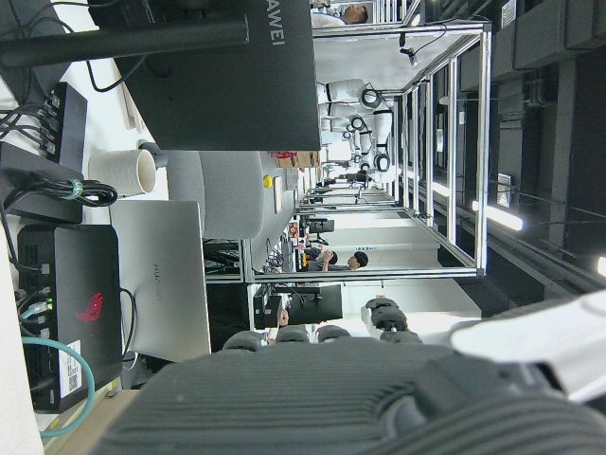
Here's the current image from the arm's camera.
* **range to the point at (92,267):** 27.9 inches
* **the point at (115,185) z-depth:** 30.0 inches
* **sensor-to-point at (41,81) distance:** 25.8 inches
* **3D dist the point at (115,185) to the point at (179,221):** 5.0 inches
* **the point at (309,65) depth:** 25.6 inches
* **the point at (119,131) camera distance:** 34.6 inches
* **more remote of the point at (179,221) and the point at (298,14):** the point at (179,221)
